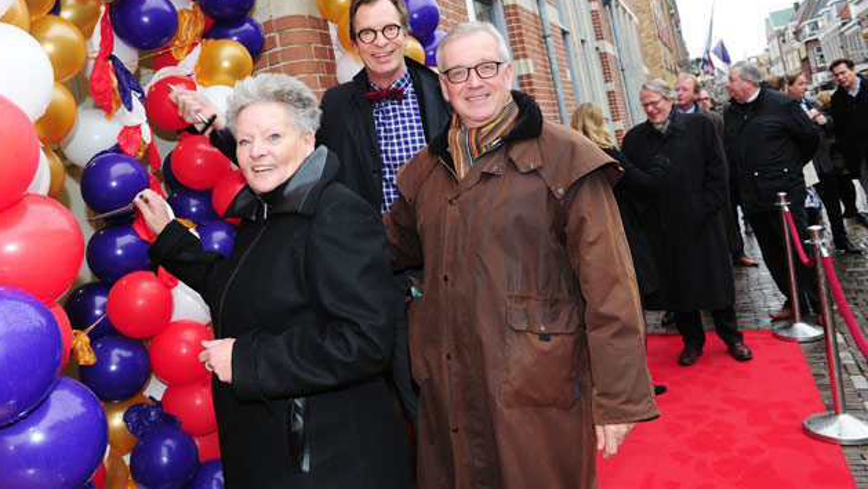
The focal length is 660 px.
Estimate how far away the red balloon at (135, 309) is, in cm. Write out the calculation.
Edges: (140, 271), (140, 339)
True size: about 28.1 cm
Size in pixels = 339 - 271 = 68 px
Distance = focal length * true size / size in pixels = 660 * 28.1 / 68 = 272.7 cm
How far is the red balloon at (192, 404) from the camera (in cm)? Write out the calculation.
Edges: (185, 385), (194, 436)
True size: about 22.4 cm
Size in pixels = sqrt((194 - 185)^2 + (436 - 385)^2) = 52 px
Distance = focal length * true size / size in pixels = 660 * 22.4 / 52 = 284.3 cm
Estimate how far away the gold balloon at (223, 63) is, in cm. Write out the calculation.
Edges: (195, 63), (253, 63)
True size: about 28.2 cm
Size in pixels = 253 - 195 = 58 px
Distance = focal length * true size / size in pixels = 660 * 28.2 / 58 = 320.9 cm
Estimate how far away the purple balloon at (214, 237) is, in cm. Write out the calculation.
Edges: (197, 231), (236, 231)
True size: about 17.8 cm
Size in pixels = 236 - 197 = 39 px
Distance = focal length * true size / size in pixels = 660 * 17.8 / 39 = 301.2 cm
